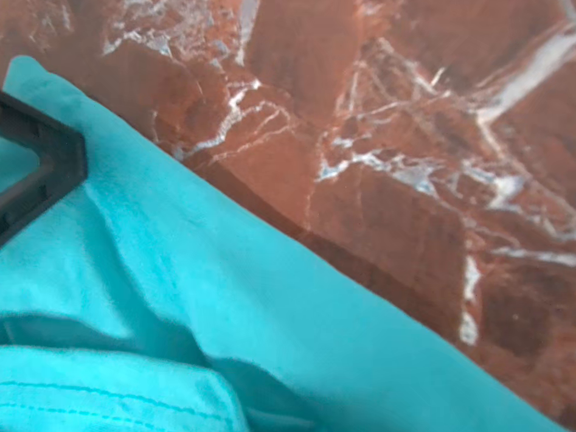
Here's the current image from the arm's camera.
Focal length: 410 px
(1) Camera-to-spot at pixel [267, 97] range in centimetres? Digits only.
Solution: 12
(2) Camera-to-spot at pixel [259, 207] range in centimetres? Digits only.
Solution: 12
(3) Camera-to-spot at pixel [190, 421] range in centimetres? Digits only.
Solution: 10
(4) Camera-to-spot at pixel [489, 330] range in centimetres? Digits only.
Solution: 10
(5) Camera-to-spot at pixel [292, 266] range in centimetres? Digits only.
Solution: 11
